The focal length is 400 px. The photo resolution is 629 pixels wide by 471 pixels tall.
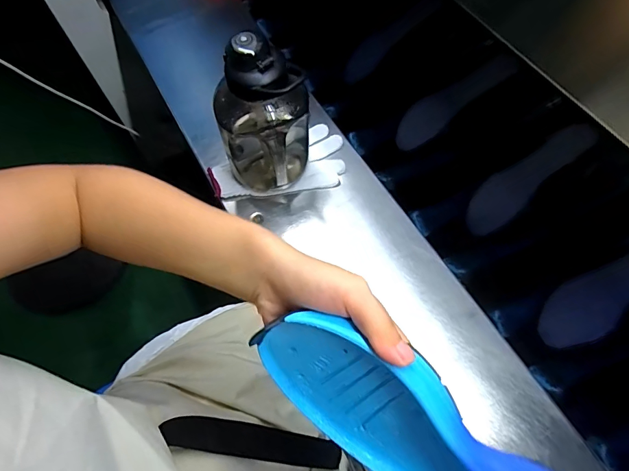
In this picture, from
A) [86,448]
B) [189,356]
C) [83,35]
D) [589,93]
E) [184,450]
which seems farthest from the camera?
[83,35]

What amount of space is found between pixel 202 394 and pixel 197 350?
0.068 m

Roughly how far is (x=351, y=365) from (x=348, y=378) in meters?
0.014

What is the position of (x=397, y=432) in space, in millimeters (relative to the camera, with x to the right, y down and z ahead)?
(56, 134, 270)

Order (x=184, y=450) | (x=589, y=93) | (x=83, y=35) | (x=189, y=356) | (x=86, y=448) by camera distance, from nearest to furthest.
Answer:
(x=86, y=448), (x=184, y=450), (x=189, y=356), (x=589, y=93), (x=83, y=35)

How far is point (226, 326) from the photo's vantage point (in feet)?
1.836

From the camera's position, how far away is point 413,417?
0.849 feet

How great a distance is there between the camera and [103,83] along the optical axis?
112.7cm

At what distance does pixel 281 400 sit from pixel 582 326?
0.415 meters

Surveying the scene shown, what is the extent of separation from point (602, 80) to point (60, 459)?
2.463 ft

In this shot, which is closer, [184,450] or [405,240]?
[184,450]

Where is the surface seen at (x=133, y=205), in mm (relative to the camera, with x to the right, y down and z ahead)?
(-135, -22, 289)

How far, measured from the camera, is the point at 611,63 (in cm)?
57.4

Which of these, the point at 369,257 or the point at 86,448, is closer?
the point at 86,448

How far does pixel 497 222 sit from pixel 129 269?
3.830 feet

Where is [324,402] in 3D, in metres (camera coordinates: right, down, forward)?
(0.007, 0.118, 0.279)

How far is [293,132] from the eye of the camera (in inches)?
21.07

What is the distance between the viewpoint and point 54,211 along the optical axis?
27.3cm

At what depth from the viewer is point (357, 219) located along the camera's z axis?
0.614m

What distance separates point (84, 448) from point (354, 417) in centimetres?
17.1

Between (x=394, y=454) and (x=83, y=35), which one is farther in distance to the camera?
(x=83, y=35)

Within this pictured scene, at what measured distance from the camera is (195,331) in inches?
21.78

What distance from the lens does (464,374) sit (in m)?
0.509
